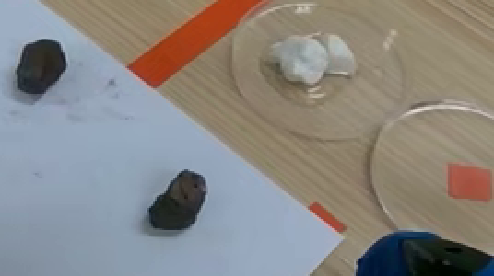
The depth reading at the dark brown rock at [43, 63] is 13.5 inches.
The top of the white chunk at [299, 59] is 0.7 inches above the table.
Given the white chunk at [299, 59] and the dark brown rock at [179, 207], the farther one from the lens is the white chunk.
